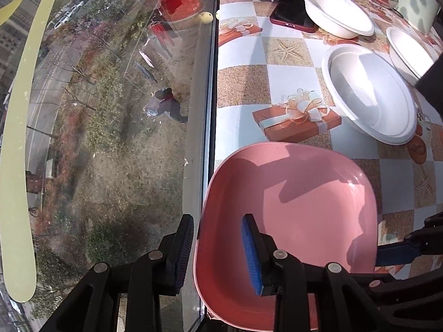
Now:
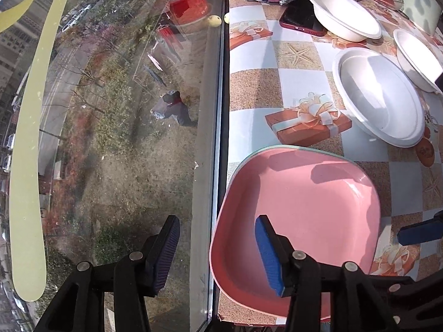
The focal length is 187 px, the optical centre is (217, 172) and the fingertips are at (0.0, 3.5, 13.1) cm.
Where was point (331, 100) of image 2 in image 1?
[321, 96]
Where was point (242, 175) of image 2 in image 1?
[225, 172]
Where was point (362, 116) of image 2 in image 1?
[352, 113]
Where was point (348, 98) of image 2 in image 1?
[337, 94]
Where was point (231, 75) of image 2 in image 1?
[219, 71]
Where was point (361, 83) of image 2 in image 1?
[351, 79]
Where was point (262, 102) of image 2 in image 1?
[250, 98]
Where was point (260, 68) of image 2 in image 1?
[248, 64]
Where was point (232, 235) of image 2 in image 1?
[220, 234]
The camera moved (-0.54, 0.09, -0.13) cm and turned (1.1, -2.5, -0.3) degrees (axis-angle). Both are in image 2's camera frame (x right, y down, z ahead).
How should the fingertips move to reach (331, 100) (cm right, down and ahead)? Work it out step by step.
Same point in image 1: (321, 96)
Lens distortion: too large to triangulate
Estimated depth: about 18.1 cm
Right of the camera: about 13.7 cm
Down from the camera: about -8.6 cm
Offset = (right, down, depth) - fingertips = (13.7, -8.6, 18.1) - (0.0, 3.5, 13.1) = (13.7, -12.1, 5.0) cm
Would the fingertips close on that exact spot? no
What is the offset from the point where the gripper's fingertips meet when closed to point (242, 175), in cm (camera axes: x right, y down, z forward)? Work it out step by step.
Same point in image 1: (225, 172)
Lens distortion: small
With the camera's turn undone = (225, 172) rotated by (-1.1, 2.5, 0.3) degrees = (233, 176)
Shift in x = 233 - 242 = -9 px, too small to triangulate
Estimated depth: about 16.9 cm
Right of the camera = (x - centre x) * depth / focal length = (242 - 217) * 16.9 / 187 = 2.3 cm
Down from the camera = (y - centre y) * depth / focal length = (175 - 172) * 16.9 / 187 = 0.3 cm
Offset = (right, down, depth) - fingertips = (2.3, 0.3, 16.9) - (0.0, 3.5, 13.1) = (2.3, -3.2, 3.8) cm
Would the fingertips close on that exact spot? no
